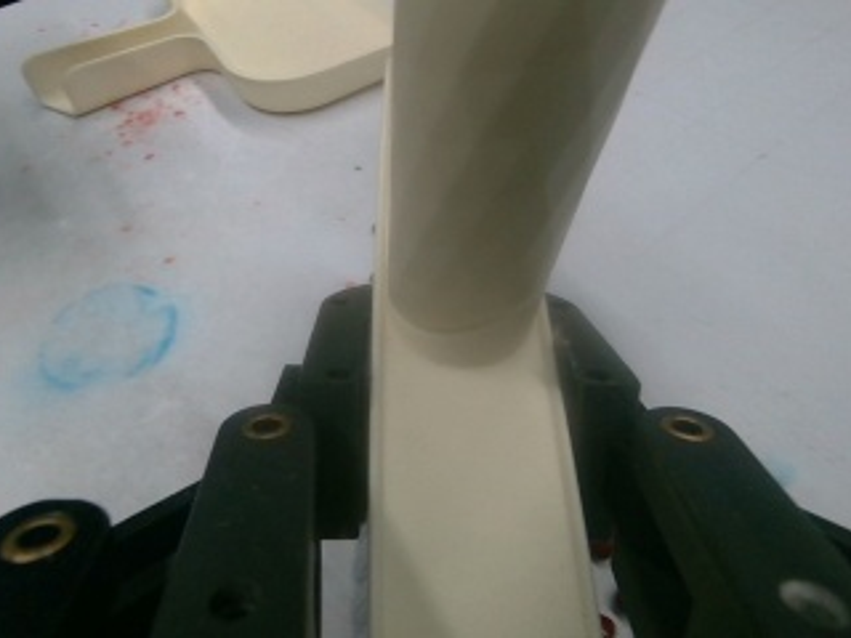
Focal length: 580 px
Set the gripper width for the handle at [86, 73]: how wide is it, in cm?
3.1 cm
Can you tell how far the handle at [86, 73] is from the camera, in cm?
27.2 cm
